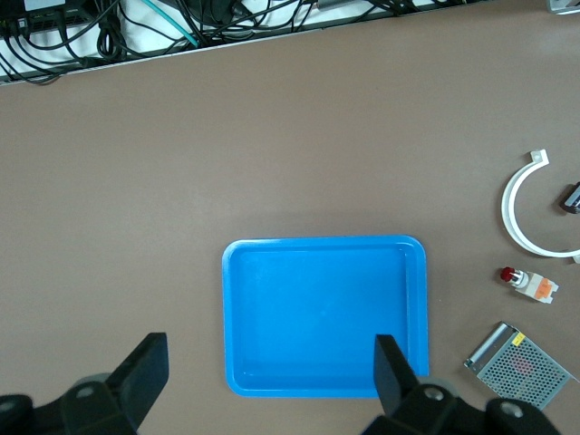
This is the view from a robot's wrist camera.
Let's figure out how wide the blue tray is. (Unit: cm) 33.0
